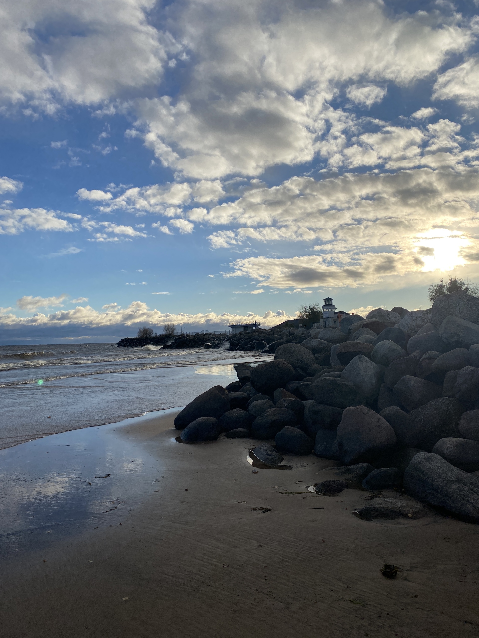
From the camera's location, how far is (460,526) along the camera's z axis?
3561mm

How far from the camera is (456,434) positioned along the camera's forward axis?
16.6 ft

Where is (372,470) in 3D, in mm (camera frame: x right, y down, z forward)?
(1779, 2030, 4977)

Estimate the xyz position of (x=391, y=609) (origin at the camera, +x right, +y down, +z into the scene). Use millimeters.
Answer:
(998, 1918, 2443)

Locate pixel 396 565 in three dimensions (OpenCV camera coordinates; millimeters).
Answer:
(1248, 1964, 2957)

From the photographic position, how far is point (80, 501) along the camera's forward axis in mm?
4406

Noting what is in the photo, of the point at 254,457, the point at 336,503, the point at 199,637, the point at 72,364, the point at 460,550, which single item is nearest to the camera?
the point at 199,637

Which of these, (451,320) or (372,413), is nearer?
(372,413)

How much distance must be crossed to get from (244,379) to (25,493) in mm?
6629

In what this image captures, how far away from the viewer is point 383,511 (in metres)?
3.79

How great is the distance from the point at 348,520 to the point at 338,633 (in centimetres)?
154

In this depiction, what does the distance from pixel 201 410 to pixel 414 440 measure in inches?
171

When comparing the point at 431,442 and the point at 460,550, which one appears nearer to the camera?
the point at 460,550

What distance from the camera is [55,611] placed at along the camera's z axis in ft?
8.47

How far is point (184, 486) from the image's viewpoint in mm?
4840

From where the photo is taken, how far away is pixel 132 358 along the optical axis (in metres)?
37.2

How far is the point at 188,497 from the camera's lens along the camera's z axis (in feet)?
14.6

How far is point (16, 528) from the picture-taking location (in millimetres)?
3762

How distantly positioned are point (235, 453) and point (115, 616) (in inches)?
155

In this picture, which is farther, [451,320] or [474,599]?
[451,320]

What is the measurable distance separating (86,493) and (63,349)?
243ft

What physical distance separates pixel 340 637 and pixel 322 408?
13.5 ft

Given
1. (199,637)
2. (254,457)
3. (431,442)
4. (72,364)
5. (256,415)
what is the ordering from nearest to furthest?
(199,637) → (431,442) → (254,457) → (256,415) → (72,364)
